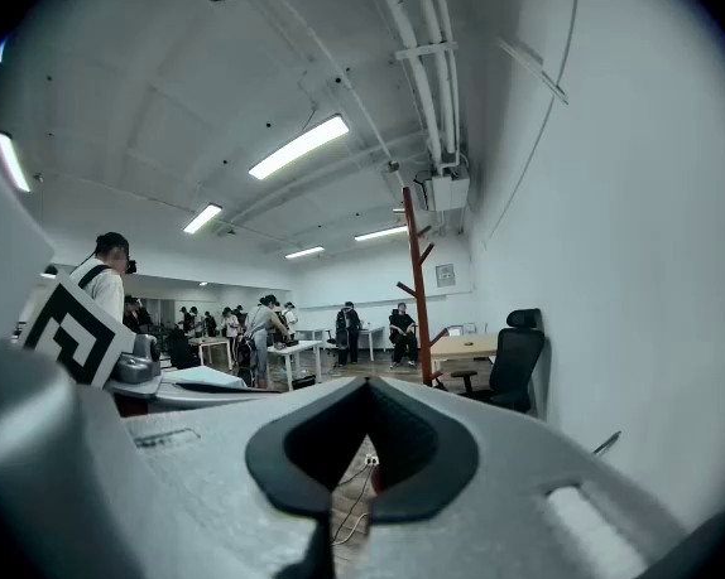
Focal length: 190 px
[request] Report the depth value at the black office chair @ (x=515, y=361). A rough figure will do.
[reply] 118 cm
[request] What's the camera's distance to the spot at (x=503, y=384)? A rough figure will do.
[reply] 123 cm
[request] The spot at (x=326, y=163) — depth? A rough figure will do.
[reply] 256 cm
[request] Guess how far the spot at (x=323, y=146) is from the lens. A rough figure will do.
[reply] 227 cm
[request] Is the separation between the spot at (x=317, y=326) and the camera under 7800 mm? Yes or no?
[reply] yes
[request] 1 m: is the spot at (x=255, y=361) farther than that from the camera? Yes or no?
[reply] yes
